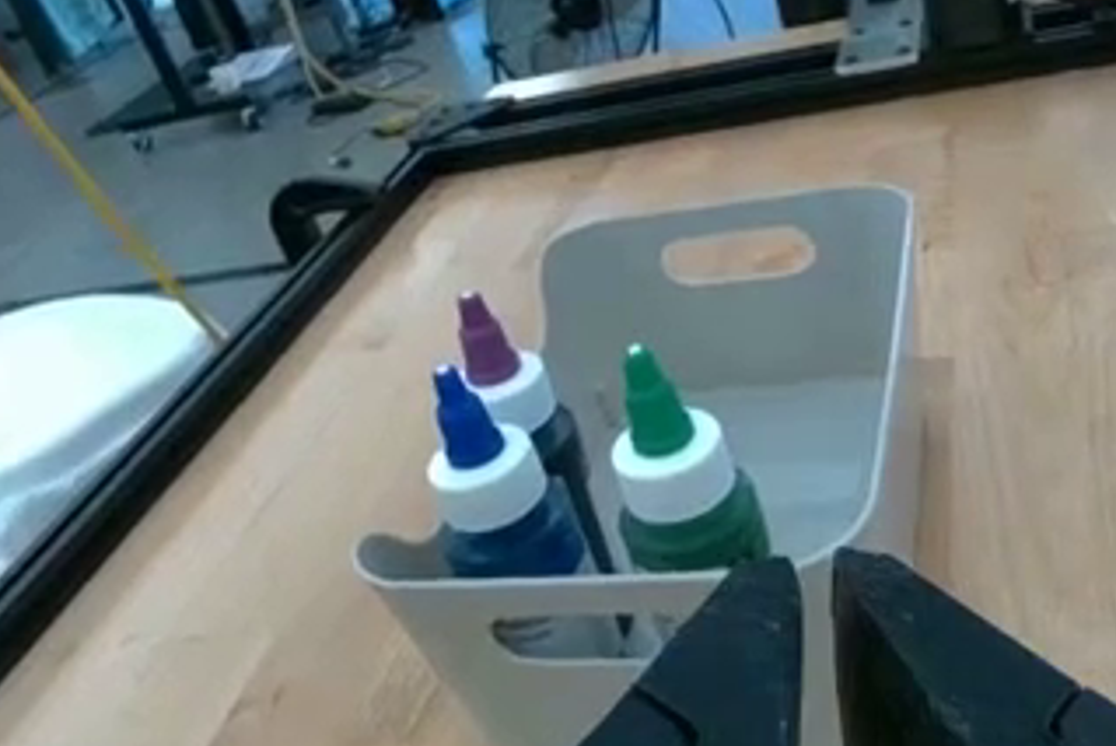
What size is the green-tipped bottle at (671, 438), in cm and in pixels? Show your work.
True size ≈ 5.3 cm
Edge pixels: (650, 352), (704, 570)
Size in the image = sqrt((704 - 650)^2 + (570 - 352)^2) = 225 px
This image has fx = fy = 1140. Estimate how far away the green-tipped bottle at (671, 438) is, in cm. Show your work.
Distance from the camera = focal length * true size / size in the image = 1140 * 5.3 / 225 = 26.9 cm
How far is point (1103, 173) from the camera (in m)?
0.56
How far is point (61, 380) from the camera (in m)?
1.29
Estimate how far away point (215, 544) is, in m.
0.48
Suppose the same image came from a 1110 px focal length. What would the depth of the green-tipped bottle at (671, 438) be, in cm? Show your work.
Distance from the camera = focal length * true size / size in the image = 1110 * 5.3 / 225 = 26.1 cm
